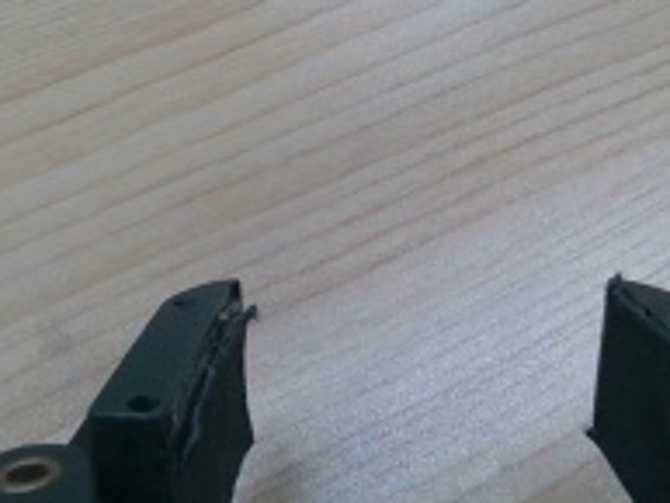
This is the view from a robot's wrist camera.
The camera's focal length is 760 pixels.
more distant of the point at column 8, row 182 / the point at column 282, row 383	The point at column 8, row 182
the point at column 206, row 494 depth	7.5 centimetres
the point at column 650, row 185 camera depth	14.9 centimetres
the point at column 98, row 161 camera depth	15.5 centimetres
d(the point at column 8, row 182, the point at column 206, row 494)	10.2 centimetres
